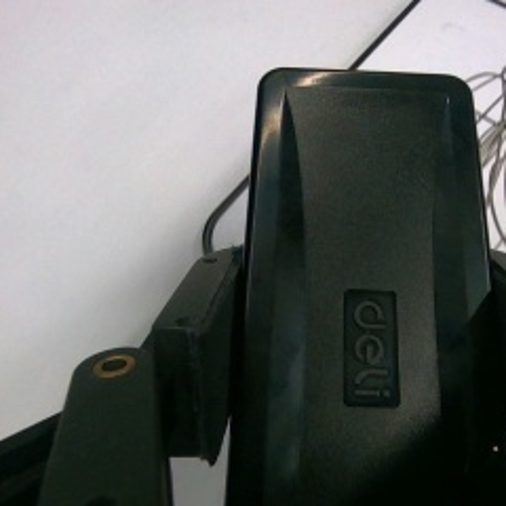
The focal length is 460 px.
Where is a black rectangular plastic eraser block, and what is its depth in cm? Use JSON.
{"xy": [370, 424], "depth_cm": 7.4}
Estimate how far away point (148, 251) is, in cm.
16.9
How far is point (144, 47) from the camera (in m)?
0.22
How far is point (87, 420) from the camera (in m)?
0.06
